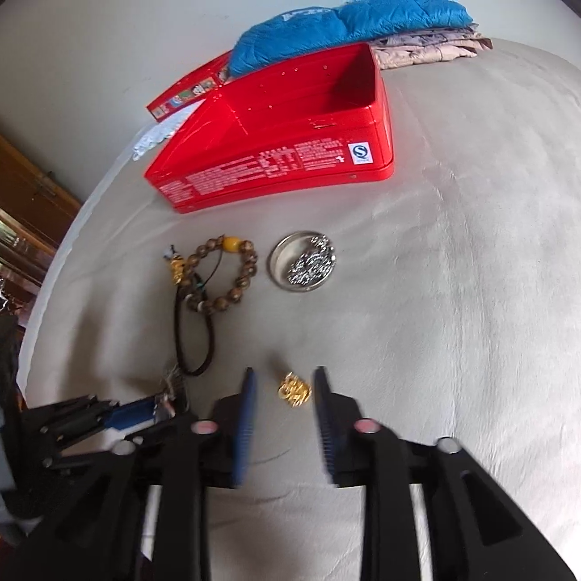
[request] Does a 4 centimeters opening suffice to grasp the small gold charm across its width? Reply YES or NO.
[reply] YES
[request] Which is nearest the camera out of the small gold charm and the box lid?
[reply] small gold charm
